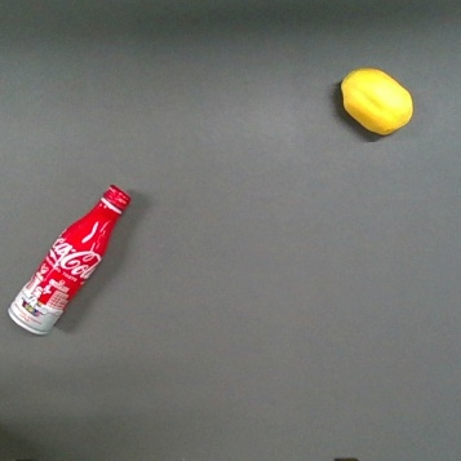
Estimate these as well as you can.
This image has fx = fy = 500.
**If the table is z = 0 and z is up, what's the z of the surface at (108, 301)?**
0.0 in

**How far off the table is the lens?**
23.2 in

